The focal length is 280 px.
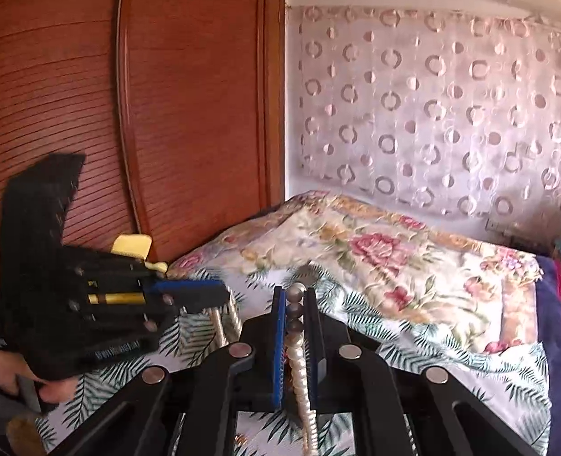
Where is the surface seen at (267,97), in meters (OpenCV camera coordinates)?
(-0.070, -0.655, 1.303)

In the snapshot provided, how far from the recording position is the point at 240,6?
0.965 metres

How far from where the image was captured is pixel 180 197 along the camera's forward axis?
1078 millimetres

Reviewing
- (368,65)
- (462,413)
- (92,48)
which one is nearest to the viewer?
(462,413)

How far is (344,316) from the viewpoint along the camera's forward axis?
763 millimetres

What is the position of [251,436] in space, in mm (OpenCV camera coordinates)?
(-37, 246, 262)

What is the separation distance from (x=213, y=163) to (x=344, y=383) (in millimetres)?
1196

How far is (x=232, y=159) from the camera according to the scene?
1.264m

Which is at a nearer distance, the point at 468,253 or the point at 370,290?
the point at 370,290

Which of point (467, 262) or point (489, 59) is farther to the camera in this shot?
point (489, 59)

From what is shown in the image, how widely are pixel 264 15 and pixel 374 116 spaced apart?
114.6 cm

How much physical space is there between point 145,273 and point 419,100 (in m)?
2.025

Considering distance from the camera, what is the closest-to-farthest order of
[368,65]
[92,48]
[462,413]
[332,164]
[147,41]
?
[462,413] → [92,48] → [147,41] → [368,65] → [332,164]

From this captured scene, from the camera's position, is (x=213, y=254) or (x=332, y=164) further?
(x=332, y=164)

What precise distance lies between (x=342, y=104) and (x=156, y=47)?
5.154 feet

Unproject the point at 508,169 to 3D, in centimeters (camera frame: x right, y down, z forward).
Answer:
(155.8, -40.7, 140.9)

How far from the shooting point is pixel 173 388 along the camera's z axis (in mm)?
68

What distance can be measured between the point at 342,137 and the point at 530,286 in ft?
5.646

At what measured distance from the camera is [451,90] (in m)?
1.464

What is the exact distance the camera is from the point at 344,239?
1.223 metres

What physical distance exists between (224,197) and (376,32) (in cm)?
163.1

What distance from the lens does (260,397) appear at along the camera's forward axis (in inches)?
2.62

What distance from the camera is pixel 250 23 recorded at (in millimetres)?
1050
